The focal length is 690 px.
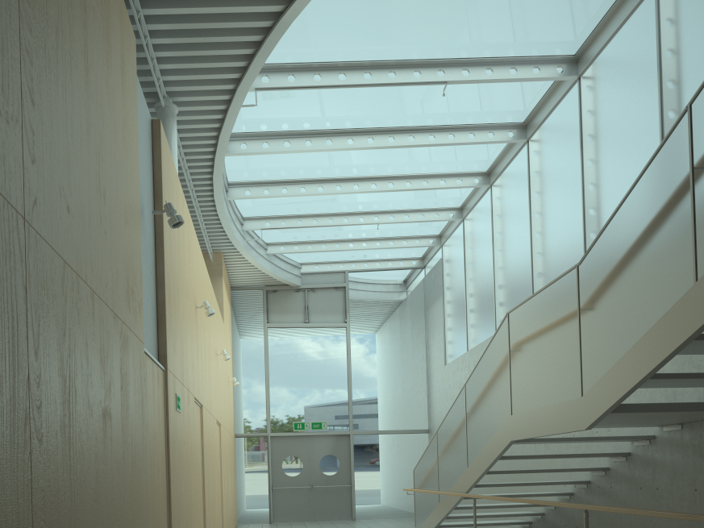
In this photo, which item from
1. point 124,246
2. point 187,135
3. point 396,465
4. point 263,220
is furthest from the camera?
point 396,465

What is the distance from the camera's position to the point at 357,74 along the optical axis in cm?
910

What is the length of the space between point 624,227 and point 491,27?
4565 millimetres

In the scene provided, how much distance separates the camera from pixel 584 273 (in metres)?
5.24

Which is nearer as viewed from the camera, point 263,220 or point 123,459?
point 123,459

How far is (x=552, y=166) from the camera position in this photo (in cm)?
1006

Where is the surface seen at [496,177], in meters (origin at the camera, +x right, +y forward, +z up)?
(2.43, 12.40, 1.36)

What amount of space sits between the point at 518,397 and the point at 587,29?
4.68 metres

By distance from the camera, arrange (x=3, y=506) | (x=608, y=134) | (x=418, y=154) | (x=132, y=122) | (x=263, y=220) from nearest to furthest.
(x=3, y=506)
(x=132, y=122)
(x=608, y=134)
(x=418, y=154)
(x=263, y=220)

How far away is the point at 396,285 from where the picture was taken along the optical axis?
17.4 metres

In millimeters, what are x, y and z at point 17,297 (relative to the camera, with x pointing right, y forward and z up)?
(-1113, 2352, -112)

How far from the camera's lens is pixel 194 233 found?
8645 mm

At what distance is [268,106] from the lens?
9818mm

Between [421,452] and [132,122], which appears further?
[421,452]

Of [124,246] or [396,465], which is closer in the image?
[124,246]

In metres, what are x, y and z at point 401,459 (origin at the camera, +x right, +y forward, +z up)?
(1.20, 16.12, -4.61)

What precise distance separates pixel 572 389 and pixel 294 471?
11658mm

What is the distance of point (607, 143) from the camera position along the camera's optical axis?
852cm

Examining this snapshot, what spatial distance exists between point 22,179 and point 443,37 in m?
6.91

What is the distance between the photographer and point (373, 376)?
1666 cm

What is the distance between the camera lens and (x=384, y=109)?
10208mm

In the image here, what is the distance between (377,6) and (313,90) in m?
1.70

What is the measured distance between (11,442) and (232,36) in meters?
5.87
